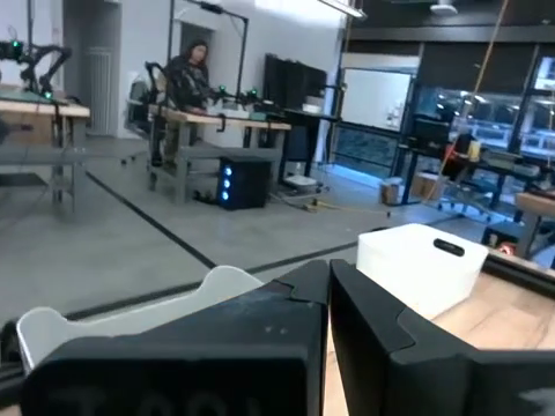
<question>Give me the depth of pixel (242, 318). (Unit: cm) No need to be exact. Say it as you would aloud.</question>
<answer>Seven centimetres</answer>
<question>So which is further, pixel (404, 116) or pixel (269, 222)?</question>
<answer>Pixel (404, 116)</answer>
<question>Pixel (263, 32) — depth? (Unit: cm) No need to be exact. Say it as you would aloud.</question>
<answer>Four hundred fifty-two centimetres</answer>
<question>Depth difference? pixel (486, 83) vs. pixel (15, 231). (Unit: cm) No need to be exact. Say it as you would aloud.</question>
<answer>One hundred sixty-five centimetres</answer>
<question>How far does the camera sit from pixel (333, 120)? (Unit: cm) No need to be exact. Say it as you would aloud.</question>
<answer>Four hundred fifty-seven centimetres</answer>
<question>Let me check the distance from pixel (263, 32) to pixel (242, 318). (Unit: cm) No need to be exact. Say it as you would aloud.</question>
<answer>Four hundred ninety-four centimetres</answer>
